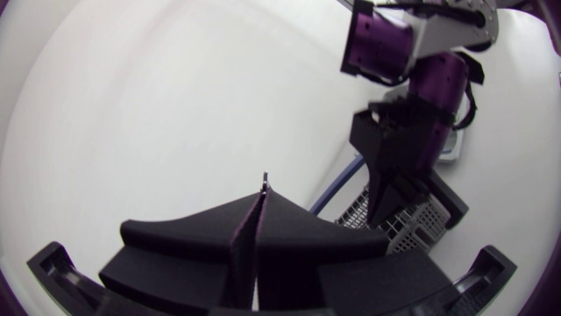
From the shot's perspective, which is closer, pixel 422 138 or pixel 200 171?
pixel 422 138

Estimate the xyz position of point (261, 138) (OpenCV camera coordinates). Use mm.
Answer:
(-42, -20, 790)

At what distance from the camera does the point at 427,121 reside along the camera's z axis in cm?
12.2

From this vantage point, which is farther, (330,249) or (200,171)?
(200,171)

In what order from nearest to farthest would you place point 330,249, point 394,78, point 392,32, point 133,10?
point 330,249 < point 392,32 < point 394,78 < point 133,10

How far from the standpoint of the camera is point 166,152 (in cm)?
70.3

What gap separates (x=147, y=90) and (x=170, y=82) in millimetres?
109

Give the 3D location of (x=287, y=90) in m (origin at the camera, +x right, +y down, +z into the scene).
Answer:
(0.064, -0.225, 0.833)

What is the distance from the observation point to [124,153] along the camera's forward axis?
2.162ft

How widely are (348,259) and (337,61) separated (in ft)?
3.379

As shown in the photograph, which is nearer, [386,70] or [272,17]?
[386,70]

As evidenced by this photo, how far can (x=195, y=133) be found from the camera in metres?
0.735

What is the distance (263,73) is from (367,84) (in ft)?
1.831

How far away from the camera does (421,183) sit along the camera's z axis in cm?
13.5

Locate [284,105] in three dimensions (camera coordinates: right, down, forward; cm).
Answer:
(5.1, -15.7, 82.3)

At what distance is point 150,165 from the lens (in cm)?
68.2

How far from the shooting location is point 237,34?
2.655 feet

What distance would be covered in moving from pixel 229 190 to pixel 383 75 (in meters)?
0.698

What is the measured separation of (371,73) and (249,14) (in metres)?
0.921

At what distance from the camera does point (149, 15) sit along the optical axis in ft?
2.363

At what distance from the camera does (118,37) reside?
0.676 meters

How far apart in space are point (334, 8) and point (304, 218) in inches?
50.33

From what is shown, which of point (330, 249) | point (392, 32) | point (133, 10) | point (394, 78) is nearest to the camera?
point (330, 249)
